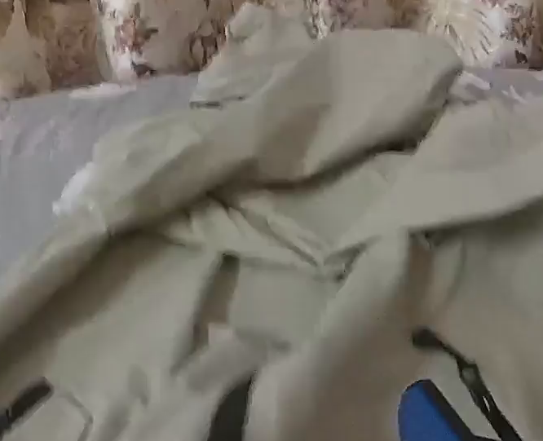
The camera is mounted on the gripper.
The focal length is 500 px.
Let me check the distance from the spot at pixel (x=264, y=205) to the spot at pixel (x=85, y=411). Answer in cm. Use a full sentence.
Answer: The actual distance between the spot at pixel (x=264, y=205) and the spot at pixel (x=85, y=411) is close to 16.9 centimetres.
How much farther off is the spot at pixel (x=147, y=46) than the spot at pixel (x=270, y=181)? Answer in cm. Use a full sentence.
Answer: Behind the spot at pixel (x=270, y=181), at a greater camera distance, sits the spot at pixel (x=147, y=46), by 22.2 centimetres.
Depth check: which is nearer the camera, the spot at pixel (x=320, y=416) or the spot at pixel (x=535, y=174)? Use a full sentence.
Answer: The spot at pixel (x=320, y=416) and the spot at pixel (x=535, y=174) differ in depth, and the closer of them is the spot at pixel (x=320, y=416).
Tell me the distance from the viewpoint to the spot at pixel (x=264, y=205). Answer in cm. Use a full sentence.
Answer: Measured from the camera, the spot at pixel (x=264, y=205) is 32.3 centimetres away.
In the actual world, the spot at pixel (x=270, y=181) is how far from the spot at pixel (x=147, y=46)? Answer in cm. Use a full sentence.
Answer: The actual distance between the spot at pixel (x=270, y=181) and the spot at pixel (x=147, y=46) is close to 32.0 centimetres.
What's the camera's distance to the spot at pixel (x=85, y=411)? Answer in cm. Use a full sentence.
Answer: The distance between the camera and the spot at pixel (x=85, y=411) comes out to 21.6 centimetres.
